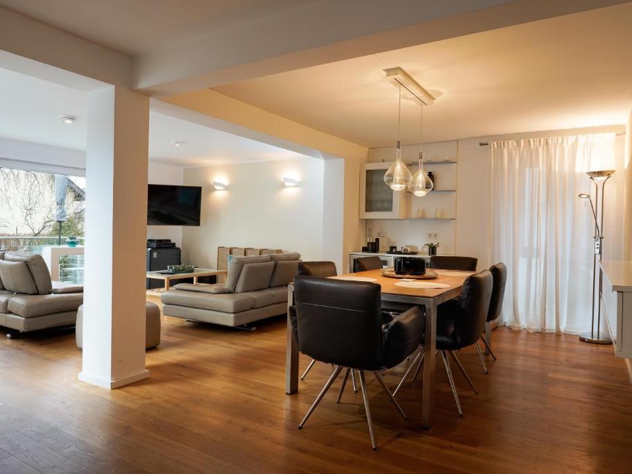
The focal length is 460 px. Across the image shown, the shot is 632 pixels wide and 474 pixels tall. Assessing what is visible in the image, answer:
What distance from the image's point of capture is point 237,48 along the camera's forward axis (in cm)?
287

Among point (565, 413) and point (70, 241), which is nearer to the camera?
point (565, 413)

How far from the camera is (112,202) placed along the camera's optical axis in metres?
3.26

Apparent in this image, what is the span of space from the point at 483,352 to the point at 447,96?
8.16 ft

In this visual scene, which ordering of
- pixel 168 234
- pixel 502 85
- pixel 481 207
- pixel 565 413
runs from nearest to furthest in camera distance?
pixel 565 413
pixel 502 85
pixel 481 207
pixel 168 234

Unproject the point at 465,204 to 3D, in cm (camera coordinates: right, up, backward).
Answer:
(202, 44, -619)

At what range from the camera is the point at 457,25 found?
7.46 ft

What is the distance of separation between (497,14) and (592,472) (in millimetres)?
2263

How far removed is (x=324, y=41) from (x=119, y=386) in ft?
9.08

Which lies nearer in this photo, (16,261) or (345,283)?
(345,283)

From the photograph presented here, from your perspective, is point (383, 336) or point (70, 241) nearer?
point (383, 336)

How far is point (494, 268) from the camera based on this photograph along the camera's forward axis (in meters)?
3.73

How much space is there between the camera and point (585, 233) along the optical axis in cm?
541

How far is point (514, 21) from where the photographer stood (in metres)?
2.21

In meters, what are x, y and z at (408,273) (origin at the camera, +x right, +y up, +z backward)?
(0.77, -0.31, -3.81)

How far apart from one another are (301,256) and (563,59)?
18.0 feet

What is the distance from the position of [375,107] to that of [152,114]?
2.56 meters

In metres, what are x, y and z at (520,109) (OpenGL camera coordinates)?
(2.09, 1.30, -4.71)

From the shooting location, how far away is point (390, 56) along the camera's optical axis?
3302 millimetres

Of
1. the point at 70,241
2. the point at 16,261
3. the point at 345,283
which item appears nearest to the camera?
the point at 345,283

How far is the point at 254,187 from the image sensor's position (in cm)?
877

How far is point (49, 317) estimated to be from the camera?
15.6ft

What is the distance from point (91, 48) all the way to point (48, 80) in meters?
0.39
